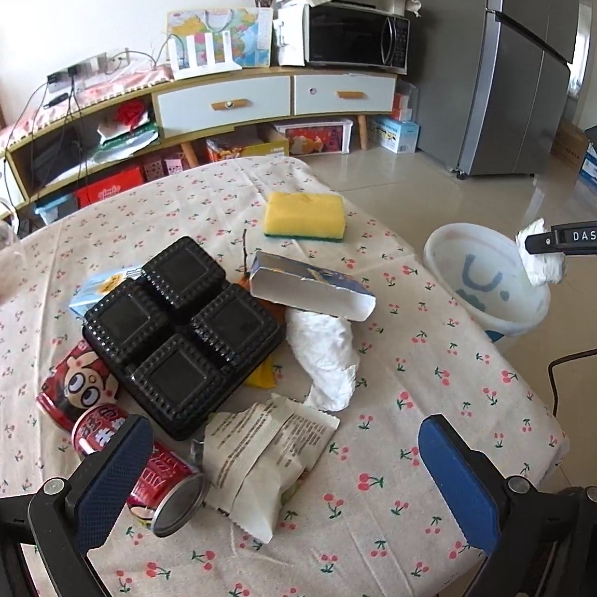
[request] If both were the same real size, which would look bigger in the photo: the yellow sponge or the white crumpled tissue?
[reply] the white crumpled tissue
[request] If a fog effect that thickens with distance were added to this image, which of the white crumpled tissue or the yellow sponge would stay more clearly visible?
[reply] the white crumpled tissue
